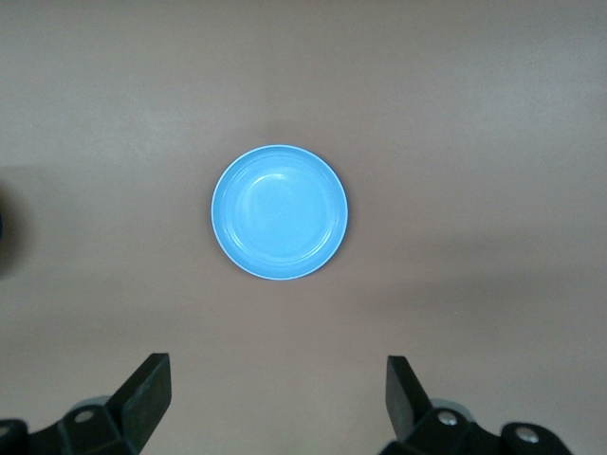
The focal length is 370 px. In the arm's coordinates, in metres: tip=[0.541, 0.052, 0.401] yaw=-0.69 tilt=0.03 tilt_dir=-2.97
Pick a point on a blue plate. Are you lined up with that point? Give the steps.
Blue plate: at (279, 209)
Going straight down, the gripper lands at: (301, 232)
Gap right in the image ≈ -0.032 m
Gap up in the image ≈ 0.036 m
Image right, in the arm's axes = (cos(yaw), sin(yaw)) = (cos(-0.69), sin(-0.69)) = (0.771, -0.637)
Image up, in the arm's axes = (-sin(yaw), cos(yaw)) = (0.637, 0.771)
Move = gap right · image right + gap up · image up = -0.032 · (0.771, -0.637) + 0.036 · (0.637, 0.771) = (-0.002, 0.048) m
New position = tip + move = (0.541, 0.052) + (-0.002, 0.048) = (0.539, 0.100) m
Distance to move = √((-0.002)² + 0.048²) = 0.048 m
Lined up (within 0.02 m)? 0.048 ≥ 0.02, so no
